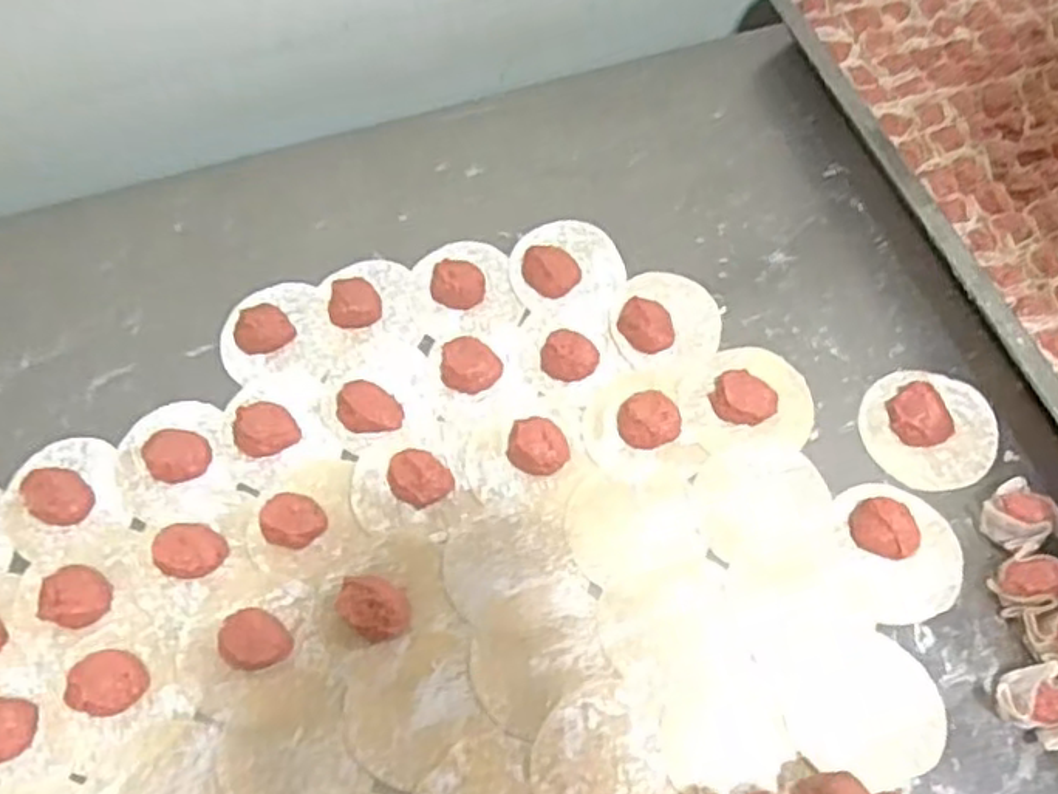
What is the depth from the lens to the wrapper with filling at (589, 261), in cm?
62.0
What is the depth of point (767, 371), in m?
0.562
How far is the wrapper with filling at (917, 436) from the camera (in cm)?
56.1
